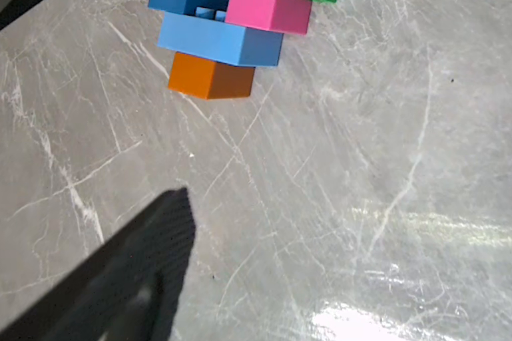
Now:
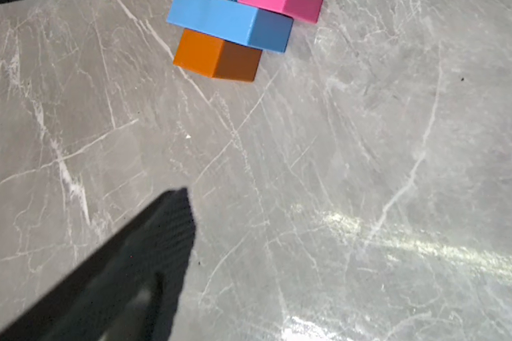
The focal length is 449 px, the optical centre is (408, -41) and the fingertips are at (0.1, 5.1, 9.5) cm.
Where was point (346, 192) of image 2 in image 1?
[348, 198]
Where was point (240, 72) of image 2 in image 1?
[234, 91]
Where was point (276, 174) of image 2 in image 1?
[279, 185]
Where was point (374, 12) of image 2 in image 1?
[362, 20]
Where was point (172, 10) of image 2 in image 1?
[162, 34]
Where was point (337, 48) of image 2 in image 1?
[328, 58]
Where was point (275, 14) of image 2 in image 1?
[264, 32]
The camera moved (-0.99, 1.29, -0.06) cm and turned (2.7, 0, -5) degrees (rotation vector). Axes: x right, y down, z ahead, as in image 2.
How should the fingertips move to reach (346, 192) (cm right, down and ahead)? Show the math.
In image 1: (348, 198)
Lens distortion: small
Corrected for the turn = (348, 198) rotated by (-2.7, 0, 5) degrees = (324, 219)
Disparity in y = 219 - 192 = 27 px
Pixels from centre = 219 - (-41) = 260 px
Depth = (focal length * move down - pixels from centre * move ahead) / disparity = (449 * 1.29 - 260 * (-0.06)) / 27 = (579.21 - (-15.6)) / 27 = 594.81 / 27 = 22.0 cm
Right of the camera: about -3.0 cm
Down from the camera: about 10.7 cm
From the fingertips = (right, down, depth) - fingertips = (-3.0, 10.7, 22.0) - (0.1, 5.1, 9.5) = (-3.1, 5.6, 12.5) cm
Is that point where the fingertips would close? no
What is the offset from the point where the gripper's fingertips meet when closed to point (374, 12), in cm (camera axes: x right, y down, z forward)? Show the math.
In image 1: (362, 20)
Lens distortion: small
Corrected for the turn = (362, 20) rotated by (-2.7, 0, 5) degrees = (356, 37)
Disparity in y = 37 - 12 = 25 px
Pixels from centre = 37 - (-41) = 78 px
Depth = (focal length * move down - pixels from centre * move ahead) / disparity = (449 * 1.29 - 78 * (-0.06)) / 25 = (579.21 - (-4.68)) / 25 = 583.89 / 25 = 23.4 cm
Right of the camera: about -1.8 cm
Down from the camera: about 2.6 cm
From the fingertips = (right, down, depth) - fingertips = (-1.8, 2.6, 23.4) - (0.1, 5.1, 9.5) = (-1.9, -2.5, 13.9) cm
Is that point where the fingertips would close? no
